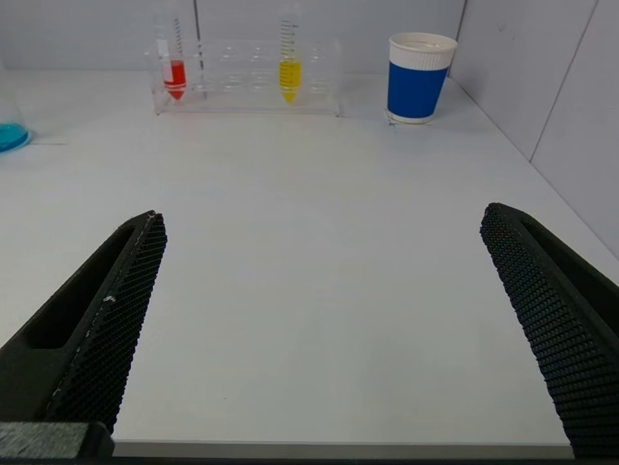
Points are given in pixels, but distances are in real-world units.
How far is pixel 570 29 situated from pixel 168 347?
1.464 ft

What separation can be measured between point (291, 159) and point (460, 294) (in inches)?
9.07

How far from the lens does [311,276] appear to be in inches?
12.23

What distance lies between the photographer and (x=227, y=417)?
8.70 inches

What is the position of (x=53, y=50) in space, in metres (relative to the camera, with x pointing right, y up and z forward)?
(-0.406, 0.287, 0.645)

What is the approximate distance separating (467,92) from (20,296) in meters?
0.61

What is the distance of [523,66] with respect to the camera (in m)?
0.48

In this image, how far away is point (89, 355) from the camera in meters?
0.07

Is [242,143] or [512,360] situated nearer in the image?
[512,360]

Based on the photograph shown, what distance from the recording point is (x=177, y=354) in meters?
0.25

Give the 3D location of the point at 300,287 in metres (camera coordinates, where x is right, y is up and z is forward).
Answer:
(-0.007, -0.039, 0.302)

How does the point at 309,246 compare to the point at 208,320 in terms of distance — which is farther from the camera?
the point at 309,246

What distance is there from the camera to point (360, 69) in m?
0.68

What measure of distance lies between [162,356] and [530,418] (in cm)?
21.2

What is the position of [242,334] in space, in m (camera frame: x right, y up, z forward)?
(-0.043, -0.065, 0.265)

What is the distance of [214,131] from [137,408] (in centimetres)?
35.1

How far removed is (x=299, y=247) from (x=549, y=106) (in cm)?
30.4

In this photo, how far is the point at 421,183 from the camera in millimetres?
421

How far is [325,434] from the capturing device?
0.708 feet

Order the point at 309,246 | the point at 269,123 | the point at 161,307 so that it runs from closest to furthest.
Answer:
the point at 161,307, the point at 309,246, the point at 269,123

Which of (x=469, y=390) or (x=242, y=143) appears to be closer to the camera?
(x=469, y=390)

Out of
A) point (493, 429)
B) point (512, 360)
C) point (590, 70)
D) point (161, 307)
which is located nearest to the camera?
point (493, 429)

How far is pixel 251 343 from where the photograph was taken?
260 millimetres
